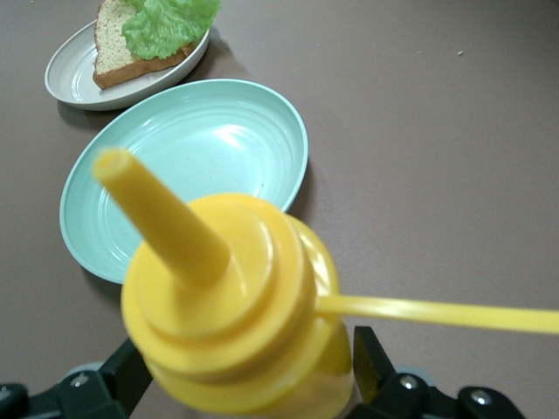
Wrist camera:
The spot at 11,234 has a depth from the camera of 292 millimeters.
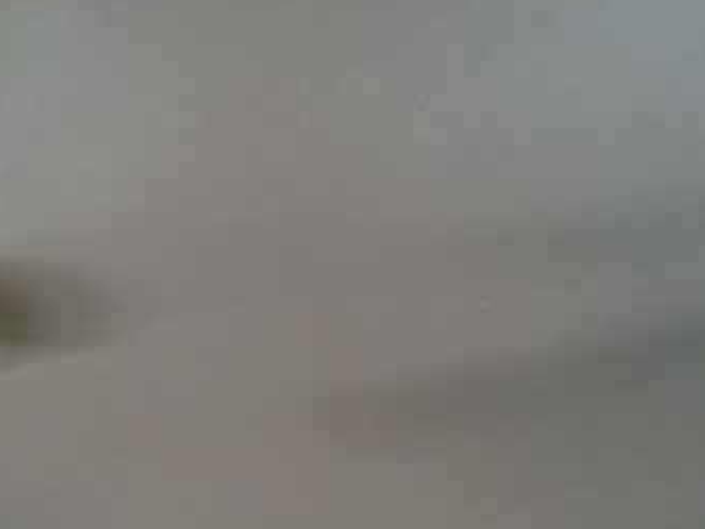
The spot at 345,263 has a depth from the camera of 456 millimeters.
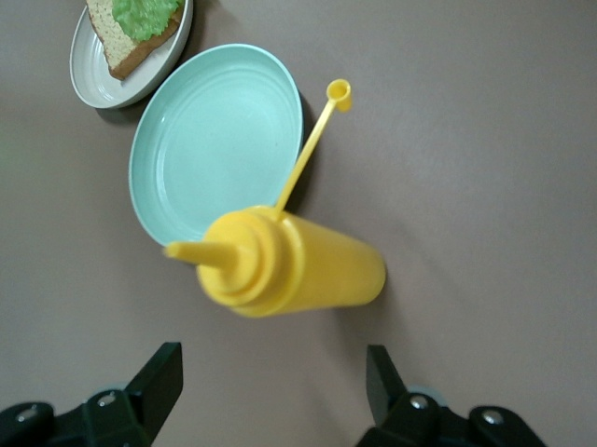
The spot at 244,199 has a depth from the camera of 320 millimeters.
